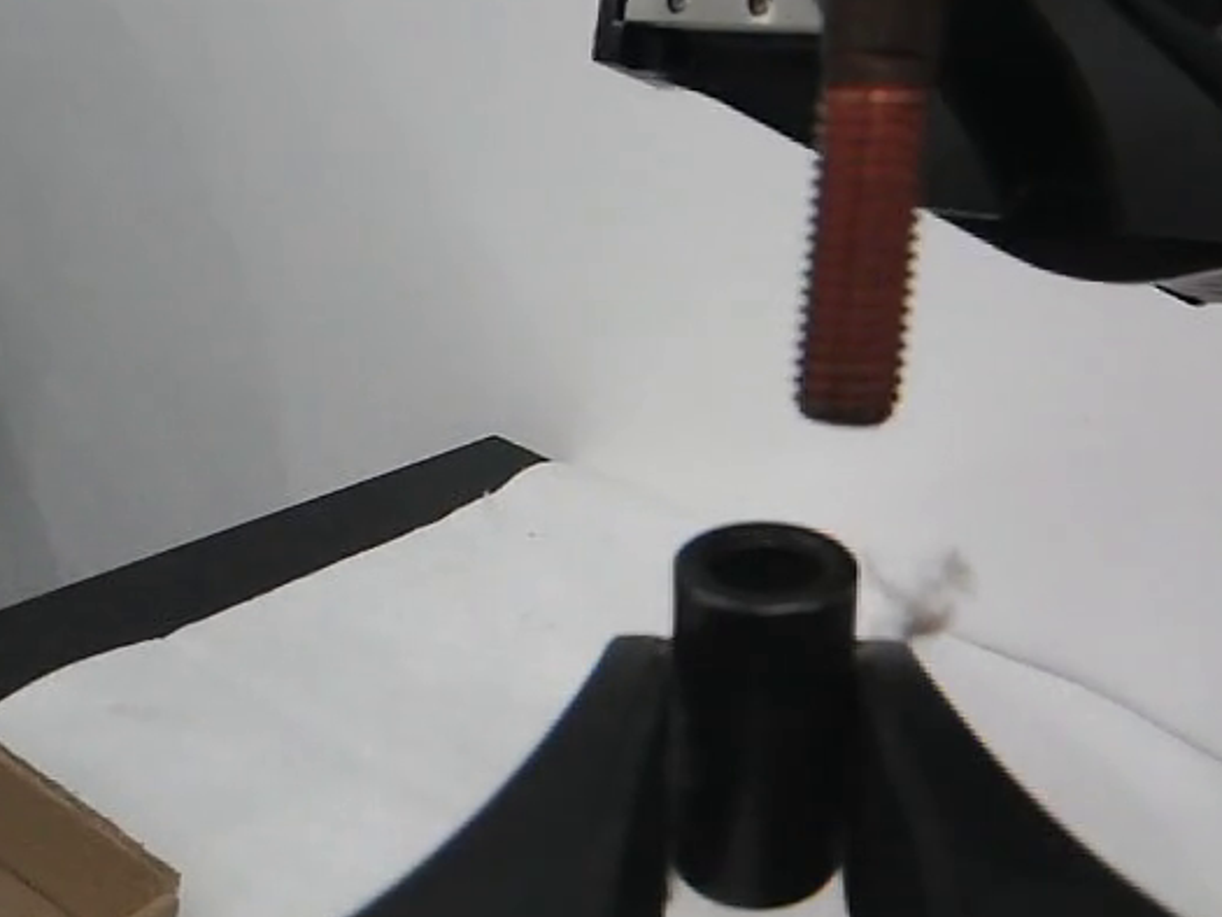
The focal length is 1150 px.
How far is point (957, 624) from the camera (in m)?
0.805
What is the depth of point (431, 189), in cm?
92.4
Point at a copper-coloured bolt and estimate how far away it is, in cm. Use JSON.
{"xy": [860, 243], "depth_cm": 8.8}
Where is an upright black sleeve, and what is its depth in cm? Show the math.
Position in the image: (766, 694)
Edge pixels: (764, 522), (764, 908)
Apparent size = 908 − 522 = 386 px
Real size ≈ 3.6 cm
Distance = focal length × real size ÷ apparent size = 1150 × 3.6 ÷ 386 = 10.7 cm
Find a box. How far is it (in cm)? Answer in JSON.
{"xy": [59, 901], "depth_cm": 42.9}
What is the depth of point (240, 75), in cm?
98.0
